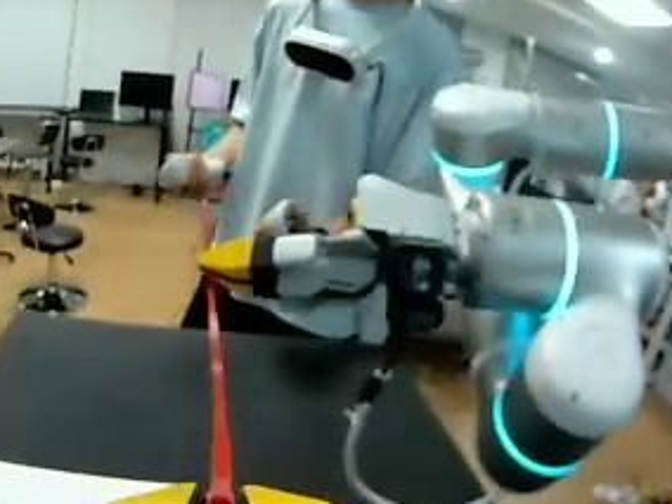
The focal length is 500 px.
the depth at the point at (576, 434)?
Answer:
I'd say 31.2 centimetres.
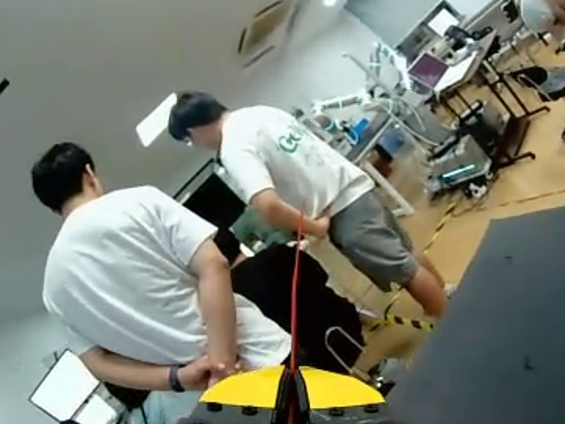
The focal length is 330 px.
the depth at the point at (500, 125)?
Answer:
I'd say 214.0 centimetres.
